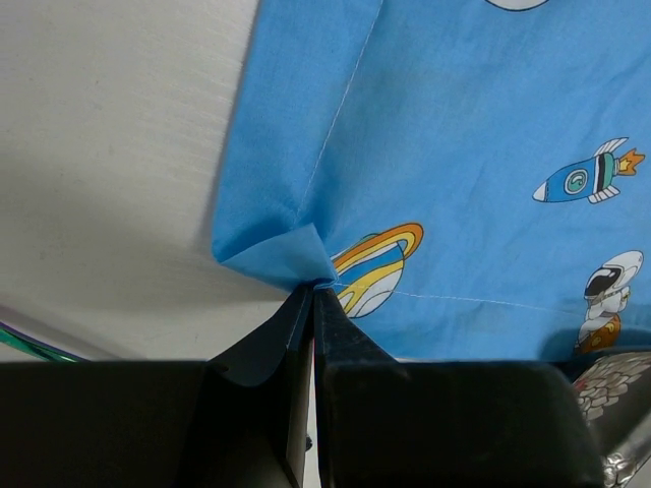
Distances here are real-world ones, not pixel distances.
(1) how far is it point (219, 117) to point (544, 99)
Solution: Close to 115mm.
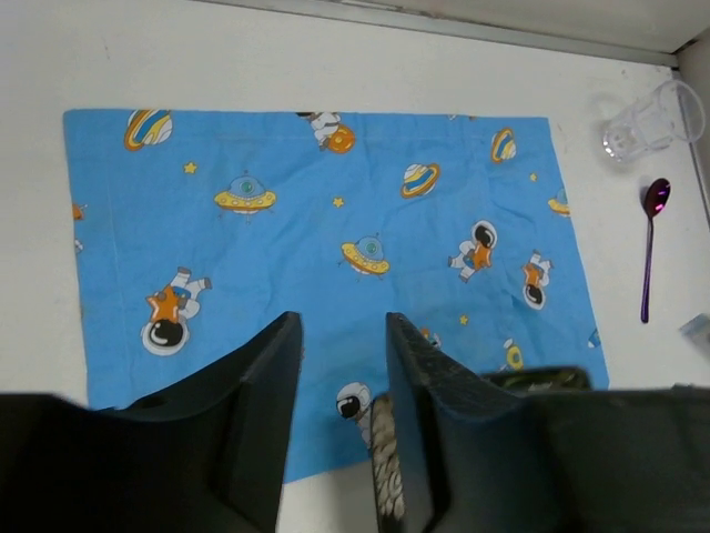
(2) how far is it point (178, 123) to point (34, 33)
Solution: Close to 137mm.
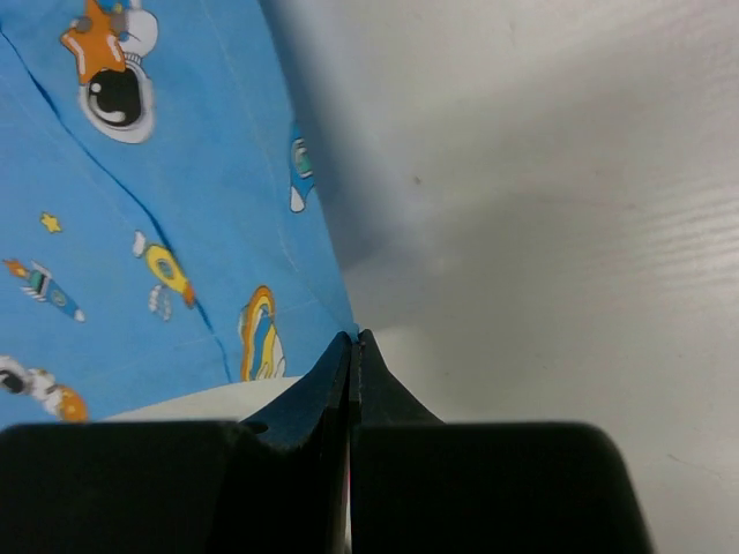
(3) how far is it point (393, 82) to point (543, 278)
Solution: Close to 88mm.
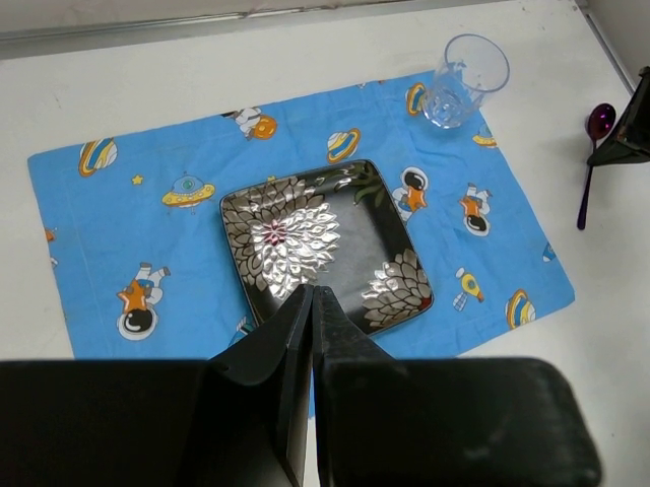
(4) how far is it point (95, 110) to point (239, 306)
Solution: Close to 281mm.
